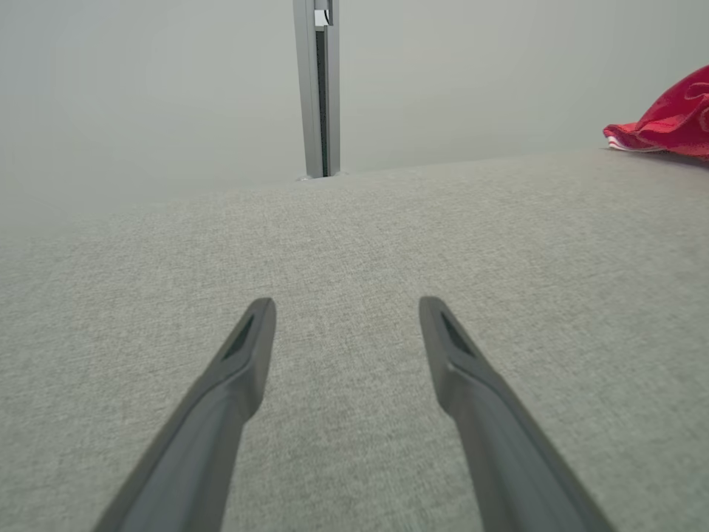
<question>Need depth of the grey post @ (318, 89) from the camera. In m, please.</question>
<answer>0.611</answer>
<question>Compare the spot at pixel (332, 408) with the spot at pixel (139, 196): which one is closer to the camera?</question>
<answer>spot at pixel (332, 408)</answer>
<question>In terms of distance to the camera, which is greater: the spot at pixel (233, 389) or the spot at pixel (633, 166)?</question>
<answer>spot at pixel (633, 166)</answer>
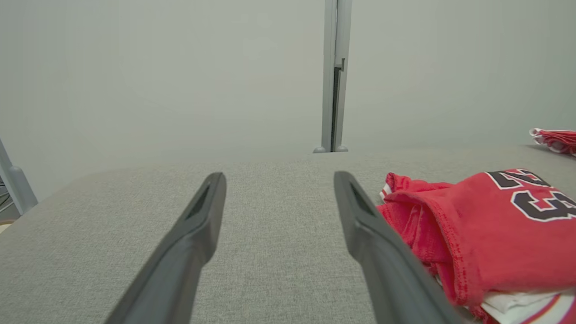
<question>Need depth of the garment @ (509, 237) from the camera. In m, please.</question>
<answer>0.233</answer>
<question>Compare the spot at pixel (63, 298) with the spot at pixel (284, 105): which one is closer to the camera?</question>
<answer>spot at pixel (63, 298)</answer>
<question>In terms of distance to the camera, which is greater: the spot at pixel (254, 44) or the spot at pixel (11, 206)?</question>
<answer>spot at pixel (11, 206)</answer>
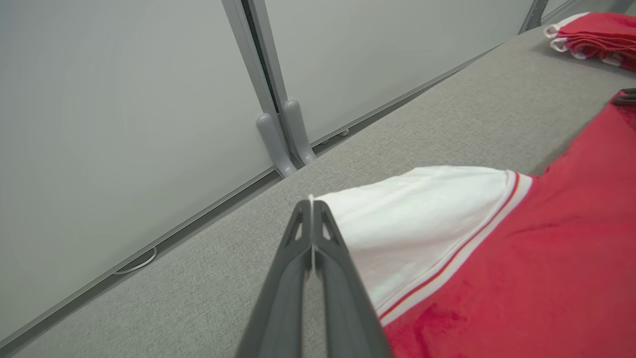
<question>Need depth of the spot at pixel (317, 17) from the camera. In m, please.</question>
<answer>0.457</answer>
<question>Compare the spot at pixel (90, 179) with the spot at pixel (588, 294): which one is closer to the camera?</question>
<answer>spot at pixel (588, 294)</answer>
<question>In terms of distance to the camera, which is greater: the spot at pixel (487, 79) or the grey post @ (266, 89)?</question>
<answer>grey post @ (266, 89)</answer>
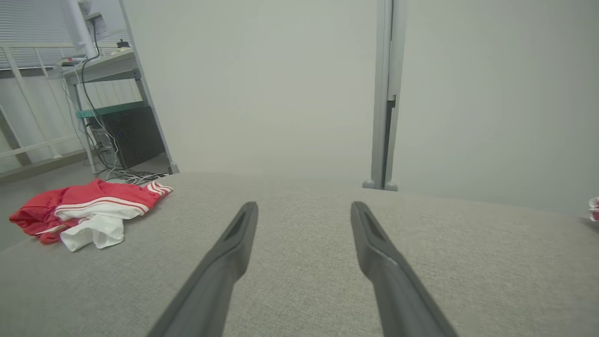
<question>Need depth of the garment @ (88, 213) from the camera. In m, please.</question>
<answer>0.359</answer>
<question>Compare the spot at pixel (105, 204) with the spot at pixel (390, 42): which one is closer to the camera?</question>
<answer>spot at pixel (105, 204)</answer>
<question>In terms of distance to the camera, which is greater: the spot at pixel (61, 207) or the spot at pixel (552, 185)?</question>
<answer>spot at pixel (552, 185)</answer>
